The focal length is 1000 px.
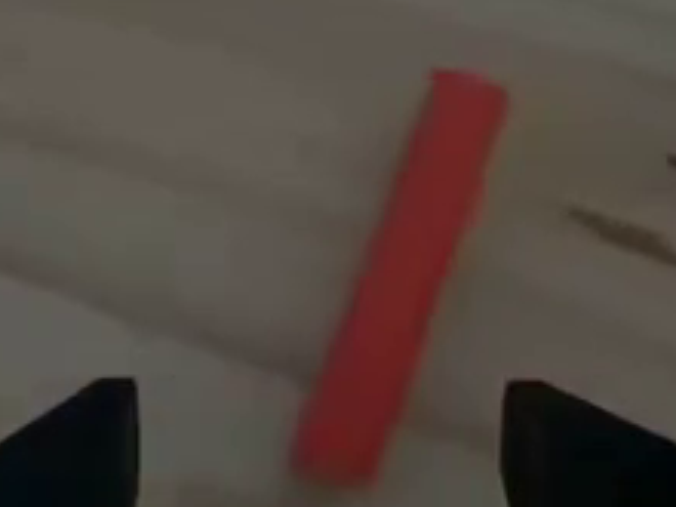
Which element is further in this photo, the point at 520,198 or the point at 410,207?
the point at 520,198

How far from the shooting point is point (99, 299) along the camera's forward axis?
19.2 cm

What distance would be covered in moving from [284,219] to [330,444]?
2.02 inches

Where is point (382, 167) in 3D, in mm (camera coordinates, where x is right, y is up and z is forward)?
(9, 18, 205)

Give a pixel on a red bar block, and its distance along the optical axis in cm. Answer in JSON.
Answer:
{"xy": [400, 314], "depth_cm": 17.2}

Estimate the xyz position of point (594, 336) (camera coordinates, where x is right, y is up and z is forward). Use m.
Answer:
(0.049, -0.016, 0.199)

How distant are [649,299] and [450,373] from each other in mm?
42

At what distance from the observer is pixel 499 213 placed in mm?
204

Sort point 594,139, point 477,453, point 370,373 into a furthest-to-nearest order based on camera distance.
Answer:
1. point 594,139
2. point 477,453
3. point 370,373

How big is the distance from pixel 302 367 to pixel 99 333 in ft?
0.131

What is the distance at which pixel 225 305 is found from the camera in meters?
0.194

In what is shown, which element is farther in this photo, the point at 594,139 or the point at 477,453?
the point at 594,139

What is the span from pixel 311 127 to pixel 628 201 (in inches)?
2.57

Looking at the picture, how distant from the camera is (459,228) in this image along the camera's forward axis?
177 millimetres

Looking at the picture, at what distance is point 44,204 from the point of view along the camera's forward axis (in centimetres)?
19.7

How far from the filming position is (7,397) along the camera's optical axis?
0.608ft

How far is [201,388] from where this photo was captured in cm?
18.9

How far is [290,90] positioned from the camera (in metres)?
0.208
